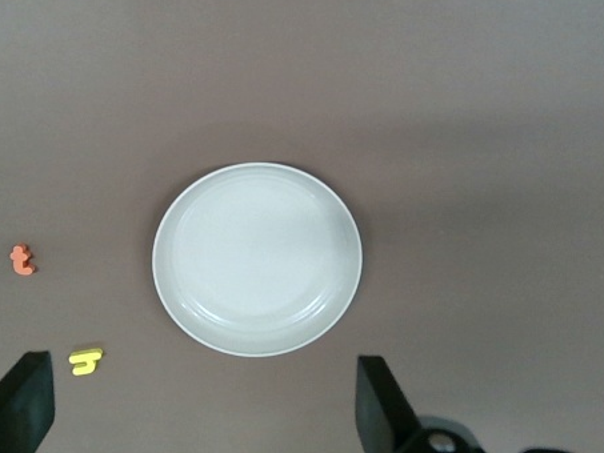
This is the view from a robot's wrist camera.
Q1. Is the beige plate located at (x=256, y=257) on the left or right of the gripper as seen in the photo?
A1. Right.

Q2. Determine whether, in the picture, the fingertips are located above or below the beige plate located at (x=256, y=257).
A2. Below.

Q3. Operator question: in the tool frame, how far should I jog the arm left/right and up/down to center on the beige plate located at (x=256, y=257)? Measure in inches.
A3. Right: 1.1 in / down: 2.2 in.

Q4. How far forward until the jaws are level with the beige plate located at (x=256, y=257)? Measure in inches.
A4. Roughly 13.3 in.

